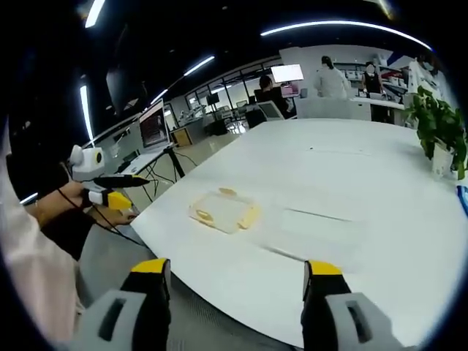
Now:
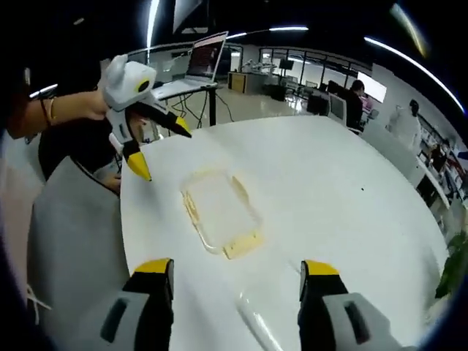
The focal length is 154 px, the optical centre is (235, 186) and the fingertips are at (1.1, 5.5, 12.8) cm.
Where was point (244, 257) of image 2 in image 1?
[254, 222]
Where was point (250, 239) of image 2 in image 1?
[251, 210]
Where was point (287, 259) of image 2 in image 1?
[282, 208]
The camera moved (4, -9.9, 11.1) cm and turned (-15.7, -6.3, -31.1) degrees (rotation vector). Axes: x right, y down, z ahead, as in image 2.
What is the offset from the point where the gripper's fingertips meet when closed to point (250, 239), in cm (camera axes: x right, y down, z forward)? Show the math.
Match in image 1: (251, 210)
Lens distortion: small
Without the rotation = (251, 210) rotated by (15.7, 6.3, 31.1) degrees = (264, 179)
Parallax in y = 179 - 239 = -60 px
Pixels from centre = 179 - 186 = -7 px
Depth = (focal length × move down - pixels from centre × move ahead) / parallax = (154 × (-9.9) - (-7) × 11.1) / (-60) = (-1524.6 - (-77.7)) / (-60) = -1446.9 / (-60) = 24.1 cm
Right of the camera ≈ 2.4 cm
Down from the camera ≈ 8.6 cm
From the fingertips = (right, down, depth) - fingertips = (2.4, 8.6, 24.1) - (1.1, 5.5, 12.8) = (1.3, 3.1, 11.3) cm
Between the fingers? no
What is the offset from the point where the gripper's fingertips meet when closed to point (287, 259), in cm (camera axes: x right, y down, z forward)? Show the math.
Match in image 1: (282, 208)
Lens distortion: too large to triangulate
Depth ≈ 21.7 cm
Right of the camera ≈ 8.2 cm
Down from the camera ≈ 11.7 cm
From the fingertips = (right, down, depth) - fingertips = (8.2, 11.7, 21.7) - (1.1, 5.5, 12.8) = (7.1, 6.2, 8.9) cm
Between the fingers? no
